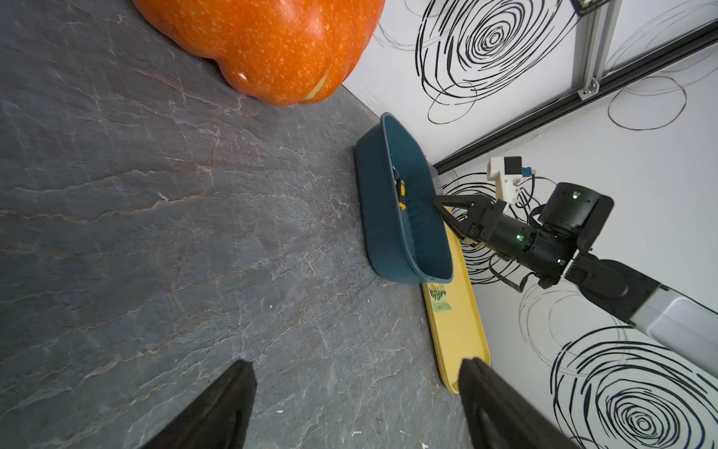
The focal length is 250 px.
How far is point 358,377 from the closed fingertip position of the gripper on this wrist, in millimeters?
187

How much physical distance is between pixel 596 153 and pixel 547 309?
380 millimetres

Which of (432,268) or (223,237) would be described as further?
(432,268)

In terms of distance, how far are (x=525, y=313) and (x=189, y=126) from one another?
2.576 ft

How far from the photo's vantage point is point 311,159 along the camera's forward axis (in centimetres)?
30.9

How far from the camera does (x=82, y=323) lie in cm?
12.5

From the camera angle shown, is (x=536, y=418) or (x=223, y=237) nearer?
(x=536, y=418)

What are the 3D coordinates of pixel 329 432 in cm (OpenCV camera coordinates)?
(-2.3, 16.2, 21.1)

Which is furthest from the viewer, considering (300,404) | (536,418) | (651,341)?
(651,341)

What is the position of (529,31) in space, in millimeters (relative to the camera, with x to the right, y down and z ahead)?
(331, -351, 480)

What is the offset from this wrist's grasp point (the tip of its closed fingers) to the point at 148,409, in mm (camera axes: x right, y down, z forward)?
(-112, 41, 39)

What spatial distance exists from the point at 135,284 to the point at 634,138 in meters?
0.910

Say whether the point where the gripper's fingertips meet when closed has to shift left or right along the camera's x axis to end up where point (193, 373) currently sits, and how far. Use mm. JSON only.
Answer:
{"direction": "left", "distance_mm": 100}

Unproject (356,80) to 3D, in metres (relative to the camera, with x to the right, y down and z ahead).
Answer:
(-0.001, -0.265, 0.486)

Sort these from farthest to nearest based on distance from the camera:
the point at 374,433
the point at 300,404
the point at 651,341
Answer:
the point at 651,341
the point at 374,433
the point at 300,404

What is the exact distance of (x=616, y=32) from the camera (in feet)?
1.628

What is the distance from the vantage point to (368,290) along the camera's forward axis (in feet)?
1.049

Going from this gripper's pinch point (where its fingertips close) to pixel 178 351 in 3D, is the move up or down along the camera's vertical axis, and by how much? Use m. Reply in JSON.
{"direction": "down", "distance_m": 0.020}

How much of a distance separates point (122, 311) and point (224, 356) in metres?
0.063

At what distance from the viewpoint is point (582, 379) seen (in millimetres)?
572

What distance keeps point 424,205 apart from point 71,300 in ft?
1.426

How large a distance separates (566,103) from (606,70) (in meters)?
0.087

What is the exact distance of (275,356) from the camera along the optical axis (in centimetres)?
19.5

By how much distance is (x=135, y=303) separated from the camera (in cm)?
14.3

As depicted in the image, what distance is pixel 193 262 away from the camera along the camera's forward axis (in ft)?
0.567

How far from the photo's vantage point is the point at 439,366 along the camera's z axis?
1.289ft

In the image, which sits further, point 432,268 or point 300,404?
point 432,268
